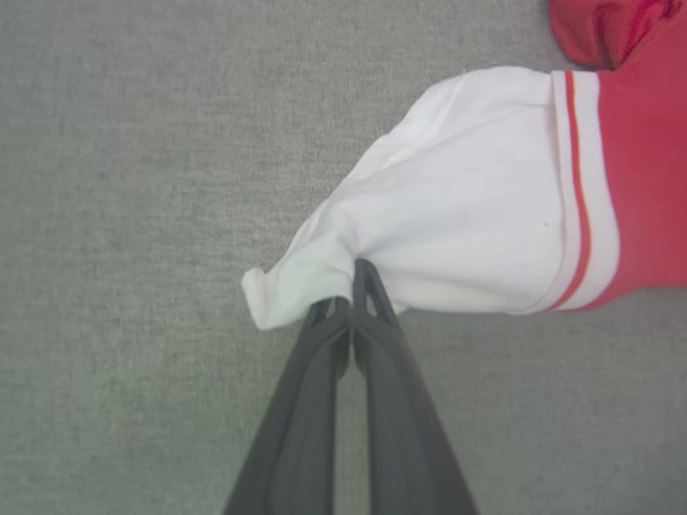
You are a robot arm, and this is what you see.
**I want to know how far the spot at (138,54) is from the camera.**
15.8 cm

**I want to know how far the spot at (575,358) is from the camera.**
14.4 cm

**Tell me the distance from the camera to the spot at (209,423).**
13.6 cm

